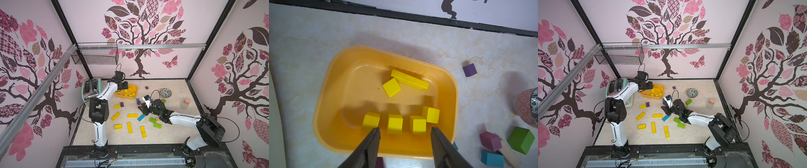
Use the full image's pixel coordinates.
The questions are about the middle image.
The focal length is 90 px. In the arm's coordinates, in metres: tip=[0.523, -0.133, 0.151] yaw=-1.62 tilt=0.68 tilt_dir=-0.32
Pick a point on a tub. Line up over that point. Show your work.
Tub: at (327, 90)
Going straight down, the gripper lands at: (393, 115)
Offset right in the picture ≈ -0.110 m
Offset up in the picture ≈ 0.046 m
Picture right, in the arm's axes = (cos(yaw), sin(yaw)) = (cos(-1.62), sin(-1.62)) = (-0.049, -0.999)
Picture up, in the arm's axes = (-sin(yaw), cos(yaw)) = (0.999, -0.049)
Move = offset right · picture right + offset up · picture up = -0.110 · (-0.049, -0.999) + 0.046 · (0.999, -0.049) = (0.051, 0.108) m
Target = tip + move = (0.523, -0.133) + (0.051, 0.108) = (0.574, -0.025) m
Length of the move = √(0.051² + 0.108²) = 0.119 m
Lined up before the move (within 0.02 m)? 0.119 ≥ 0.02, so no
